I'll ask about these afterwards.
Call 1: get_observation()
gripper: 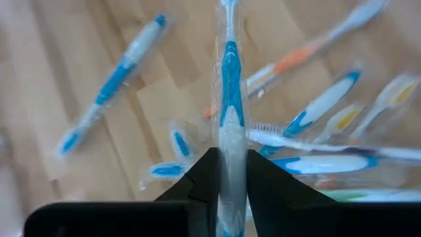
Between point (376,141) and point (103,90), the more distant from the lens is point (103,90).
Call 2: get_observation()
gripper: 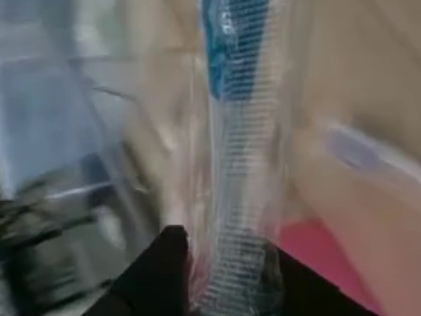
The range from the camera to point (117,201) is 565 mm.
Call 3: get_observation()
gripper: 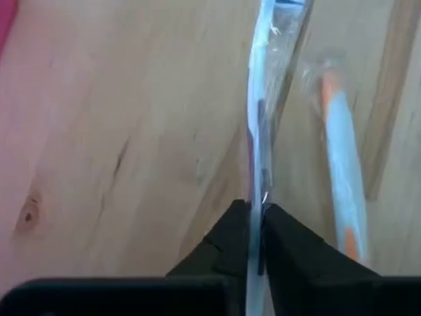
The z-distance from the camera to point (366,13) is 120 mm.
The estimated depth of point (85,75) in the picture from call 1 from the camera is 242 mm.
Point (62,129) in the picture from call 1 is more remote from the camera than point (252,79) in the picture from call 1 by 37 mm.
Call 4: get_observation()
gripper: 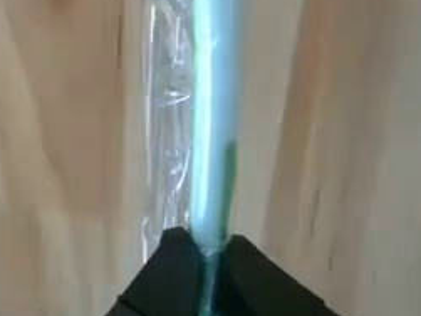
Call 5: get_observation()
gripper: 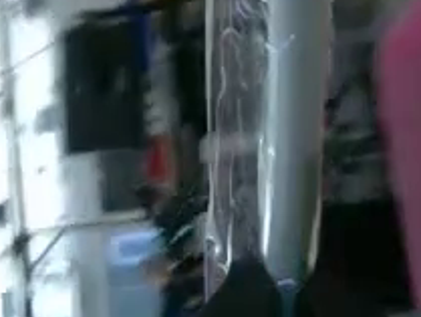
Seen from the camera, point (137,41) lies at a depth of 3182 mm.
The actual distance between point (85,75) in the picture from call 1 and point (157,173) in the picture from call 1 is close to 153 mm.
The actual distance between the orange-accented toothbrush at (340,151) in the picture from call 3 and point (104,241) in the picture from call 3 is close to 95 mm.
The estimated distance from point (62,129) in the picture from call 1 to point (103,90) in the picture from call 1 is 68 mm.
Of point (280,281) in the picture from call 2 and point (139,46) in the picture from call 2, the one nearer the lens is point (280,281) in the picture from call 2.
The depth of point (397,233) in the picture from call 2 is 257 mm.
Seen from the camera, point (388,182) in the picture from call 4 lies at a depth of 161 mm.
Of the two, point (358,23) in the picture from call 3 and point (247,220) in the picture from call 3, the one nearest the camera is point (247,220) in the picture from call 3.
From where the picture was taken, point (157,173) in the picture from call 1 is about 177 mm away.
